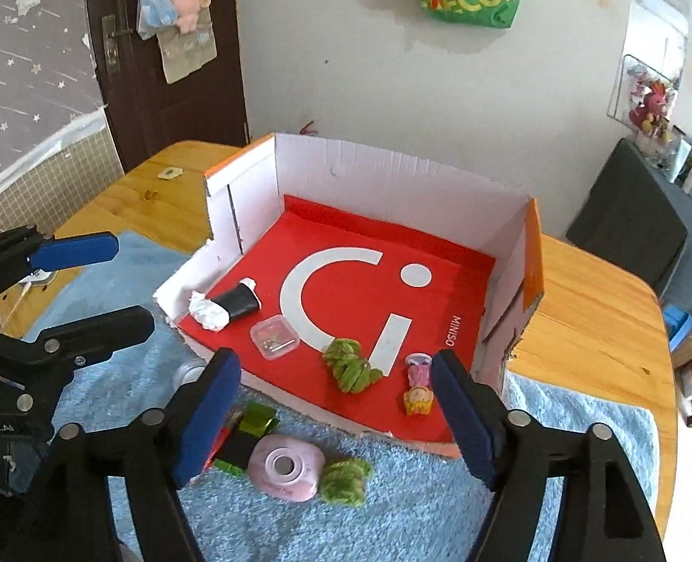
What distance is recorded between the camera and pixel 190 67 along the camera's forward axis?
1.068 m

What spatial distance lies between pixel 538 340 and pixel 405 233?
182mm

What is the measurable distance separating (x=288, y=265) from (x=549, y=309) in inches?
11.61

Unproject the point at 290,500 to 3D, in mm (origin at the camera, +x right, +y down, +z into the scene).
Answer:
(-35, 145, 170)

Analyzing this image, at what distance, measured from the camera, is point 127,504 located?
0.155 meters

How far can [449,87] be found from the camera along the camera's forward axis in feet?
3.395

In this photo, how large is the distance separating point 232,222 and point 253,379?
0.163 meters

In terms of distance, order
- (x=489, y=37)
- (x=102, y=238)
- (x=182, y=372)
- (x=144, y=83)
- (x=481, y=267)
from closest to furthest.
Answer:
(x=102, y=238) < (x=182, y=372) < (x=481, y=267) < (x=489, y=37) < (x=144, y=83)

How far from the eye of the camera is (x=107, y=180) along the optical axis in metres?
0.927

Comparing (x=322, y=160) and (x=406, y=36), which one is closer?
(x=322, y=160)

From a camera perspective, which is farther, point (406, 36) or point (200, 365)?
point (406, 36)

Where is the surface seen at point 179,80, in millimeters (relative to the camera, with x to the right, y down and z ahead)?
(-738, -892, 1054)

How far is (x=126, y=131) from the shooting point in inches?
37.34

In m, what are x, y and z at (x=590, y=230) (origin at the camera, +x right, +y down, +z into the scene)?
(1.016, -0.196, 1.010)

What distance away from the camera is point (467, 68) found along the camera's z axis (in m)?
0.943

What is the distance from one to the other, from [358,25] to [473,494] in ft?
4.770

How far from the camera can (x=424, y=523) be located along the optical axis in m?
0.167

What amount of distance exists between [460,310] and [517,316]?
88 mm

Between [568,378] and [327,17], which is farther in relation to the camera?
[327,17]

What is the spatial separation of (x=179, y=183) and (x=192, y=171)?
3.8 cm

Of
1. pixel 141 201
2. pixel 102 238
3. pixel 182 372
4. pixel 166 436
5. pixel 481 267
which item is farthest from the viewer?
pixel 141 201

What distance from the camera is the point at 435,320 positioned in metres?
0.282

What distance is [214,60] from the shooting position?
1177 millimetres
